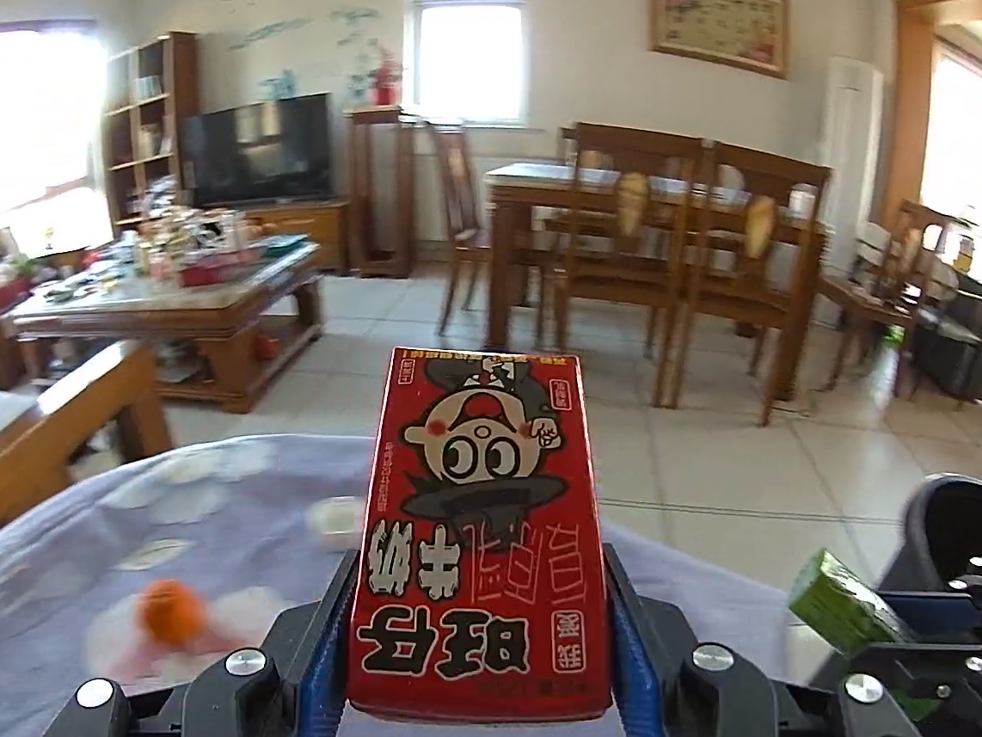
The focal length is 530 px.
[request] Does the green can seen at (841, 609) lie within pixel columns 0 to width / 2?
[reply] No.
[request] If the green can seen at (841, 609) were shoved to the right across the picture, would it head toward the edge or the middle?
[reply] The edge.
